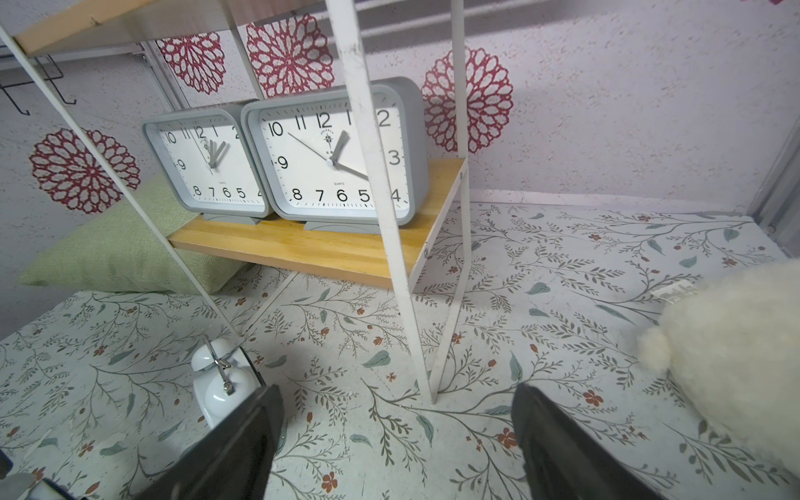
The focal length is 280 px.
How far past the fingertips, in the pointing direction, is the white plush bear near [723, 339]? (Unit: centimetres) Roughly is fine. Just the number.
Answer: 10
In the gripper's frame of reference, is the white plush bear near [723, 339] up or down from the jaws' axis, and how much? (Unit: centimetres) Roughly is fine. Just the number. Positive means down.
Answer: 6
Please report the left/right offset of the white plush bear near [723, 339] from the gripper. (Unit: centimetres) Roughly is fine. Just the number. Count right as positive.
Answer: 24
